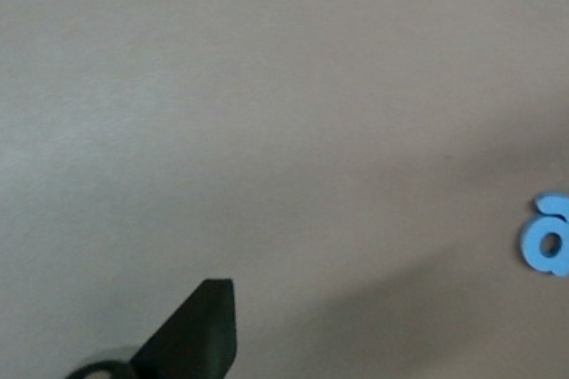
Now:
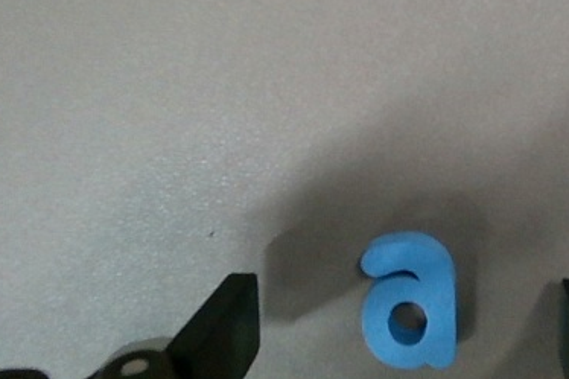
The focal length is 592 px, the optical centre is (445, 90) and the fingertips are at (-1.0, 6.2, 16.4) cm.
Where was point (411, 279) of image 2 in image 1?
[562, 220]
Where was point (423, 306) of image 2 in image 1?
[562, 238]
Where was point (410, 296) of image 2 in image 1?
[557, 230]
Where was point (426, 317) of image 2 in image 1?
[562, 244]
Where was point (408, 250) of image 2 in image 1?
[565, 203]
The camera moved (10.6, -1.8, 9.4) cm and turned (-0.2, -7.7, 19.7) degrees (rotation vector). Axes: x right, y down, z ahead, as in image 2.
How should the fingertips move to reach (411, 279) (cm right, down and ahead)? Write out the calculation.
Same point in image 1: (562, 220)
Lens distortion: small
Corrected for the turn = (562, 220) rotated by (0.2, 7.7, -19.7) degrees = (685, 160)
Shift in x = 685 - 411 = 274 px
Pixels from centre = 685 - 445 = 240 px
Depth = (focal length * move right - pixels from centre * move ahead) / shift = (592 * 10.6 - 240 * 9.4) / 274 = (6275.2 - 2256) / 274 = 4019.2 / 274 = 14.7 cm
Right of the camera = (x - centre x) * depth / focal length = (411 - 445) * 14.7 / 592 = -0.8 cm
Down from the camera = (y - centre y) * depth / focal length = (279 - 90) * 14.7 / 592 = 4.7 cm
From the fingertips = (right, down, depth) - fingertips = (-0.8, 4.7, 14.7) - (-1.0, 6.2, 16.4) = (0.2, -1.5, -1.7) cm
Would the fingertips close on that exact spot? maybe
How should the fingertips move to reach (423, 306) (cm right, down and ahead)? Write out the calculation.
Same point in image 1: (562, 238)
Lens distortion: small
Corrected for the turn = (562, 238) rotated by (0.2, 7.7, -19.7) degrees = (691, 178)
Shift in x = 691 - 423 = 268 px
Pixels from centre = 691 - 445 = 246 px
Depth = (focal length * move right - pixels from centre * move ahead) / shift = (592 * 10.6 - 246 * 9.4) / 268 = (6275.2 - 2312.4) / 268 = 3962.8 / 268 = 14.8 cm
Right of the camera = (x - centre x) * depth / focal length = (423 - 445) * 14.8 / 592 = -0.6 cm
Down from the camera = (y - centre y) * depth / focal length = (306 - 90) * 14.8 / 592 = 5.4 cm
From the fingertips = (right, down, depth) - fingertips = (-0.6, 5.4, 14.8) - (-1.0, 6.2, 16.4) = (0.4, -0.8, -1.6) cm
Would the fingertips close on that exact spot? yes
